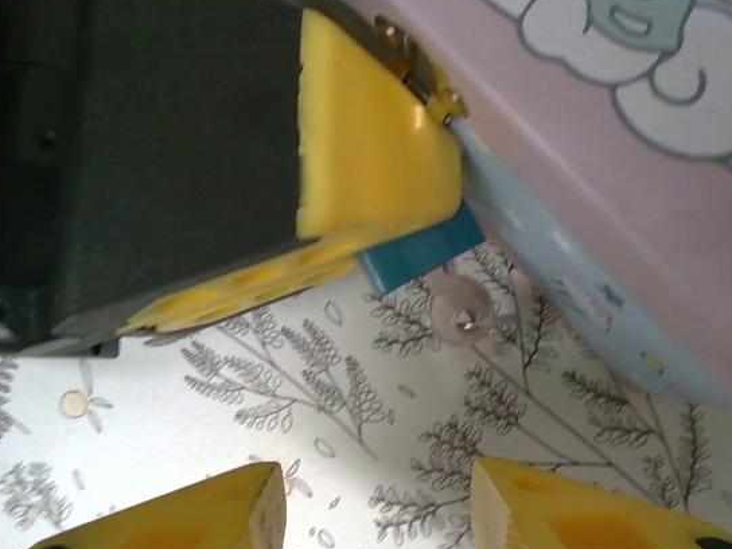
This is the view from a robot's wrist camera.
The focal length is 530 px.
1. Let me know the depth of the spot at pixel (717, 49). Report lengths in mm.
71
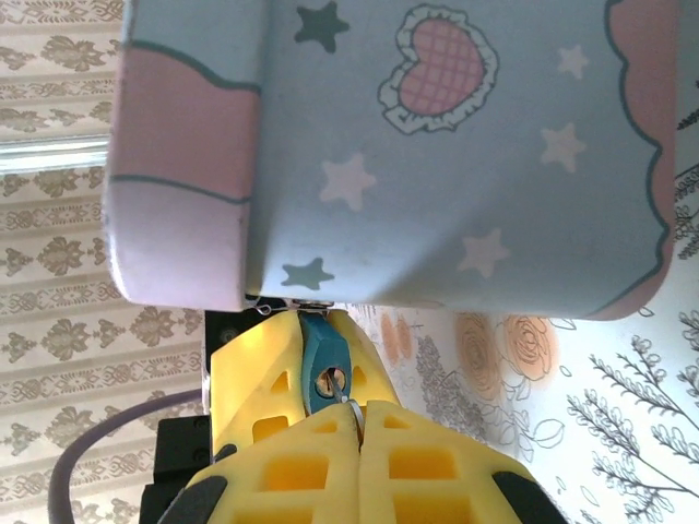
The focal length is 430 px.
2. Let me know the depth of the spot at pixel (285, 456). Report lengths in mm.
71
